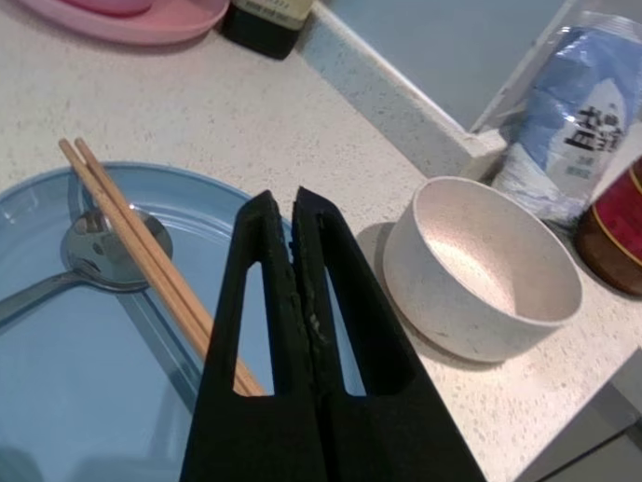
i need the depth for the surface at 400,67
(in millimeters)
501mm
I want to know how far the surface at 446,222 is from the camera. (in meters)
0.409m
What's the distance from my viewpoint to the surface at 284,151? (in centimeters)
43.1cm
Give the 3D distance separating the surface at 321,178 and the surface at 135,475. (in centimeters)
25.2cm
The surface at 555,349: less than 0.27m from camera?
No
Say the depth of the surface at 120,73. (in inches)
15.9in
